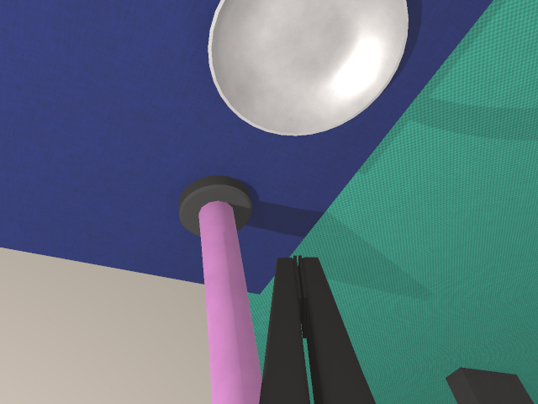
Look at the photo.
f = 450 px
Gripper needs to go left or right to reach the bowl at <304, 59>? right
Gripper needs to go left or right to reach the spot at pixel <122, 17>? left
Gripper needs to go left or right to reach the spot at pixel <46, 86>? left
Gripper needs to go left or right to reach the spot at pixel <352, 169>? right
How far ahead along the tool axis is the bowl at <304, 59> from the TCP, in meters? 0.343 m
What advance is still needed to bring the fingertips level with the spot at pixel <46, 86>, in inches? 12.2 in
